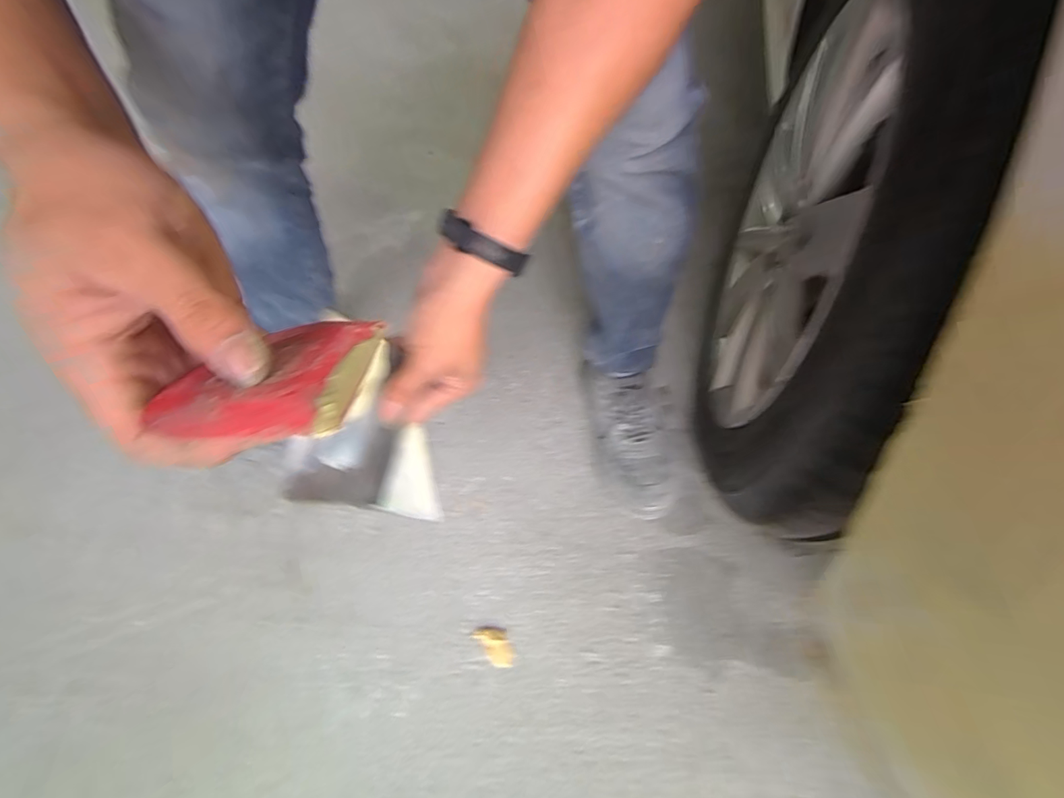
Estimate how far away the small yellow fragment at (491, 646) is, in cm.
53.9
